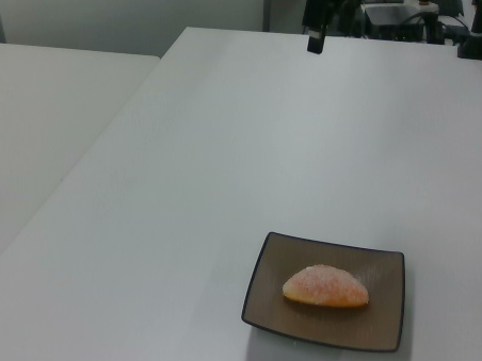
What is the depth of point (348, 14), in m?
0.98
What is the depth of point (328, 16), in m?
0.90
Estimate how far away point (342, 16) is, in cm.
98.5
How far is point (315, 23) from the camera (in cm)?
89.4
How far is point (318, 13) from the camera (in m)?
0.88
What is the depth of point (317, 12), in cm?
88.3
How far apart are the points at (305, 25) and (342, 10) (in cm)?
11.6
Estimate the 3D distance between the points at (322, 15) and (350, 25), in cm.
11.9
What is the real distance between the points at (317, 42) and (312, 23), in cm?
3.5
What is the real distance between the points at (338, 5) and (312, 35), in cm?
5.2
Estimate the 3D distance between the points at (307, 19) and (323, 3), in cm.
3.4
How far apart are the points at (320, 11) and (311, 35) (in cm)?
4.9
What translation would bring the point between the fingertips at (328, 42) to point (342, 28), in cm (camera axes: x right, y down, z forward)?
2.7, -2.6, 2.1
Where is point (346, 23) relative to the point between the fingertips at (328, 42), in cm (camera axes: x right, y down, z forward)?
3.0, -3.1, 1.4
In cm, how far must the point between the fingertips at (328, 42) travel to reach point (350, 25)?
4.6
